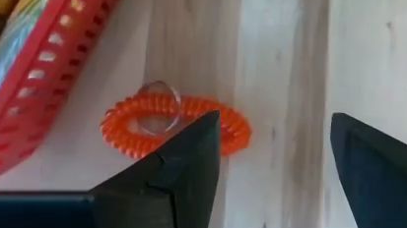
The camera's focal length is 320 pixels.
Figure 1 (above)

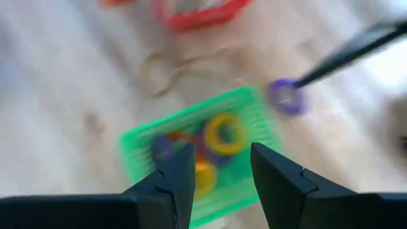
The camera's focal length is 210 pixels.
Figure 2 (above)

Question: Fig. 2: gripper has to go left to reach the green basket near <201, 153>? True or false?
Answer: true

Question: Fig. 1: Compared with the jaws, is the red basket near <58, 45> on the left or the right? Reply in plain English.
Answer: The red basket near <58, 45>? left.

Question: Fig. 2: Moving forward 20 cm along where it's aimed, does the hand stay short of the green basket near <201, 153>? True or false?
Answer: false

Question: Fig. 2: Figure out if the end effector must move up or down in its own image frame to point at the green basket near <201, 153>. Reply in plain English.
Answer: Direction: down.

